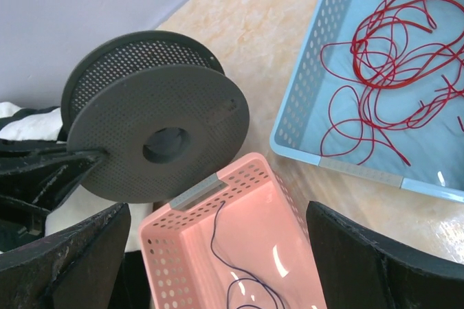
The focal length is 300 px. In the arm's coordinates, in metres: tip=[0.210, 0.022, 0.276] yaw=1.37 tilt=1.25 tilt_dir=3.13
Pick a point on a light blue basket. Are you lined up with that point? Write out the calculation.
Light blue basket: pixel (457, 159)
Going straight down, the gripper lands at: (326, 244)
Offset right in the image ≈ 0.150 m
Offset up in the image ≈ 0.084 m
Image right, in the arm's axes = (cos(yaw), sin(yaw)) = (cos(1.37), sin(1.37)) = (0.199, 0.980)
Image up, in the arm's axes = (-sin(yaw), cos(yaw)) = (-0.980, 0.199)
Move = offset right × image right + offset up × image up = 0.150 × (0.199, 0.980) + 0.084 × (-0.980, 0.199) = (-0.052, 0.164) m
Goal = tip + move = (0.210, 0.022) + (-0.052, 0.164) = (0.158, 0.186) m
Distance to move = √((-0.052)² + 0.164²) = 0.172 m
Lined up (within 0.02 m)? 0.172 ≥ 0.02, so no
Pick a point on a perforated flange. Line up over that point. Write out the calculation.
Perforated flange: pixel (141, 51)
Going straight down, the gripper lands at: (326, 244)
Offset right in the image ≈ -0.114 m
Offset up in the image ≈ 0.174 m
Image right, in the arm's axes = (cos(yaw), sin(yaw)) = (cos(1.37), sin(1.37)) = (0.199, 0.980)
Image up, in the arm's axes = (-sin(yaw), cos(yaw)) = (-0.980, 0.199)
Move = offset right × image right + offset up × image up = -0.114 × (0.199, 0.980) + 0.174 × (-0.980, 0.199) = (-0.193, -0.077) m
Goal = tip + move = (0.210, 0.022) + (-0.193, -0.077) = (0.017, -0.055) m
Distance to move = √((-0.193)² + (-0.077)²) = 0.208 m
Already lined up (within 0.02 m)? 0.208 ≥ 0.02, so no
